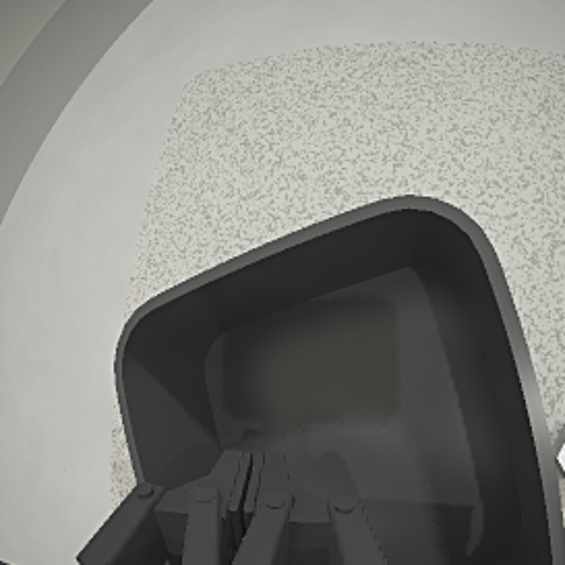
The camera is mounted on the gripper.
Question: How far is the tray at (363, 400) from where the picture was taken?
A) 26 centimeters B) 12 centimeters
Answer: B

Question: In terms of distance to the camera, which is greater: the spot at (294, 133) or the spot at (549, 265)?
A) the spot at (294, 133) B) the spot at (549, 265)
Answer: A

Question: Would you say the spot at (381, 485) is behind the spot at (454, 168), depth-wise, from the camera's view?
A) Yes B) No
Answer: B

Question: Which of the spot at (501, 290) and the spot at (468, 40) is the camera farther from?
A) the spot at (501, 290) B) the spot at (468, 40)
Answer: B

Question: Between the spot at (549, 265) and the tray at (363, 400), how far is it?
A) 4 centimeters B) 1 centimeter C) 2 centimeters D) 8 centimeters
Answer: D

Question: Along the viewing direction, how far away is the spot at (280, 404)?
A) 33 centimeters B) 8 centimeters C) 21 centimeters D) 13 centimeters
Answer: D

Question: Give an estimate of the distance between the spot at (381, 485) and the spot at (294, 133).
A) 14 centimeters B) 8 centimeters
Answer: A

